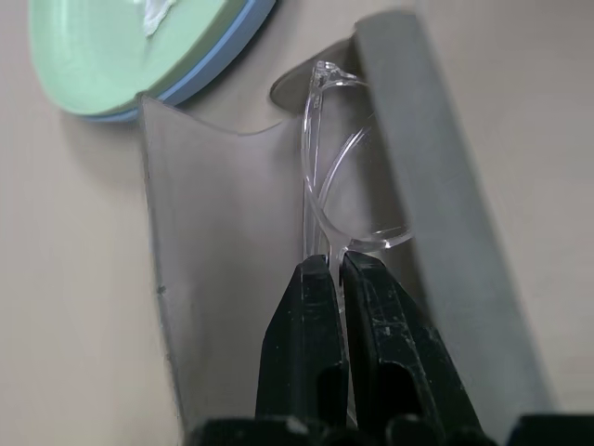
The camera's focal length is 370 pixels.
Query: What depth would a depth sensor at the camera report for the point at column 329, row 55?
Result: approx. 14.0 cm
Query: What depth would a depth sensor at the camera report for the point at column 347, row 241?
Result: approx. 12.1 cm
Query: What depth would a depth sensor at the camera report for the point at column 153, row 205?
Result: approx. 9.8 cm
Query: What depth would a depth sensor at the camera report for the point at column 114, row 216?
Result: approx. 19.9 cm
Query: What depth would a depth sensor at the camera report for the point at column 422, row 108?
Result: approx. 10.2 cm
